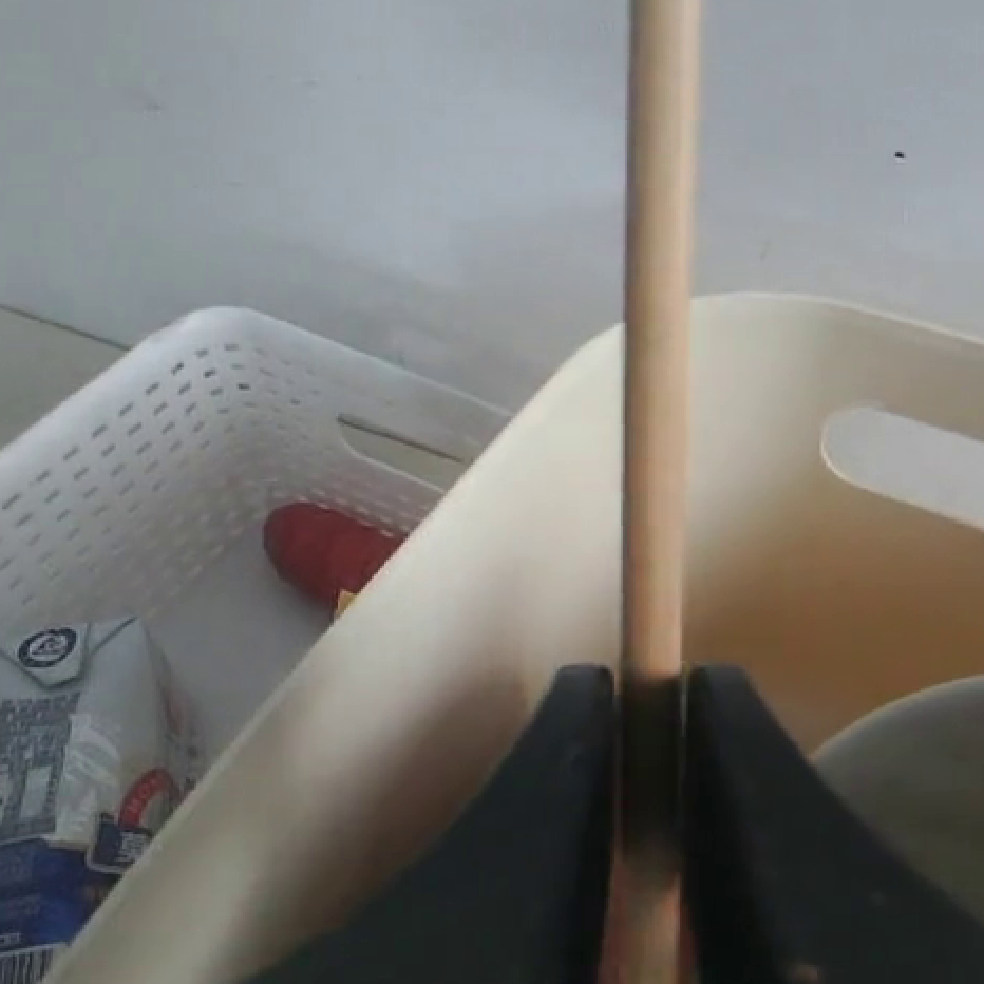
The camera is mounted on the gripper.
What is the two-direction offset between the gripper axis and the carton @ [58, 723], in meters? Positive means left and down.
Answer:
[+0.148, +0.084]
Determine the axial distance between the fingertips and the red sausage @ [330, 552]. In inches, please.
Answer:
8.1
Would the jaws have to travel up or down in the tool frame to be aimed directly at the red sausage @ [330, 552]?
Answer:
down
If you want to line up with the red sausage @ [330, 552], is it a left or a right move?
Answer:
left
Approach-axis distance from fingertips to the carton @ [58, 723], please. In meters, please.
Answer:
0.125
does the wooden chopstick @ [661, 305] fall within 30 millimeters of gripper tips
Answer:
no
